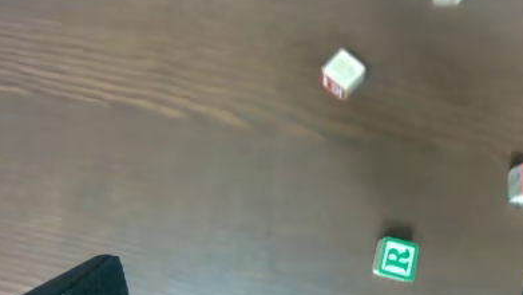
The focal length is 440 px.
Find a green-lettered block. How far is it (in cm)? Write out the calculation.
Location: (396, 254)
Edges: (376, 255), (417, 263)
Size in the image = √((417 − 376)² + (263 − 255)²) = 42 px
True size ≈ 3.3 cm
Depth = focal length × true size ÷ size in the image = 440 × 3.3 ÷ 42 = 34.6 cm
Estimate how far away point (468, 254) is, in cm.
38.4
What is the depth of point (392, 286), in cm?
37.4
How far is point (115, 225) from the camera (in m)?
0.382
